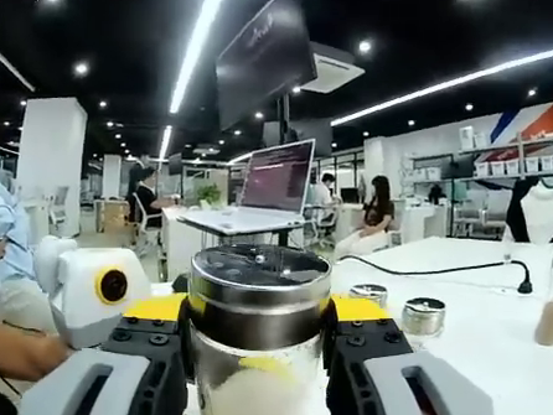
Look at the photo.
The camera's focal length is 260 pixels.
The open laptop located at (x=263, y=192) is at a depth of 0.888 m.
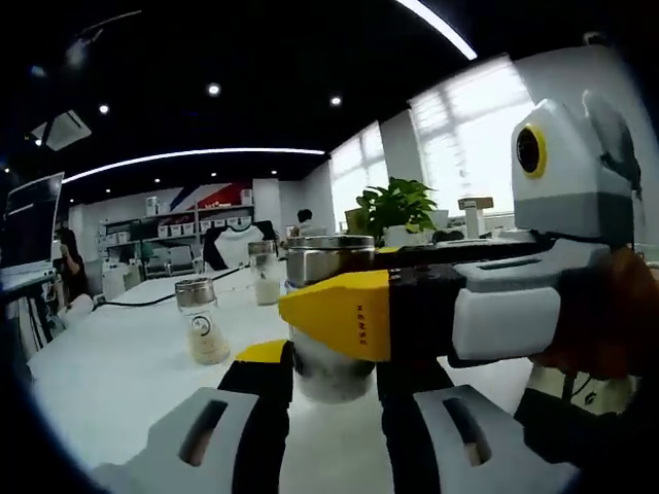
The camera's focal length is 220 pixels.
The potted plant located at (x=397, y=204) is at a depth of 0.910 m.
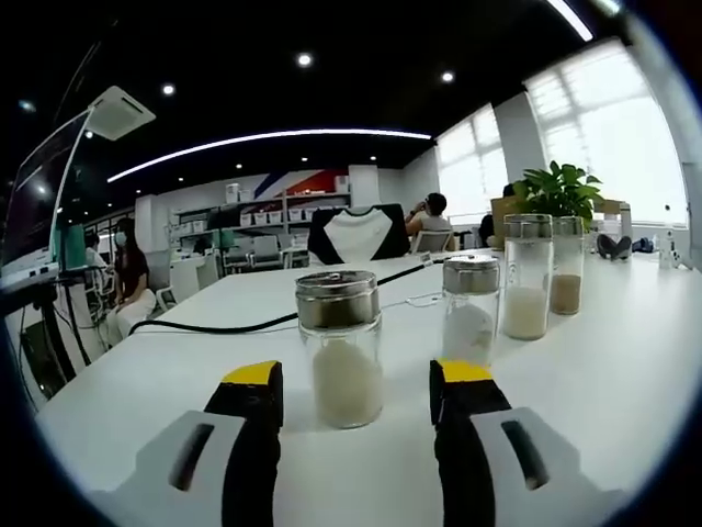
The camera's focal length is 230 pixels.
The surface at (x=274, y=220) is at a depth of 4.520 m.
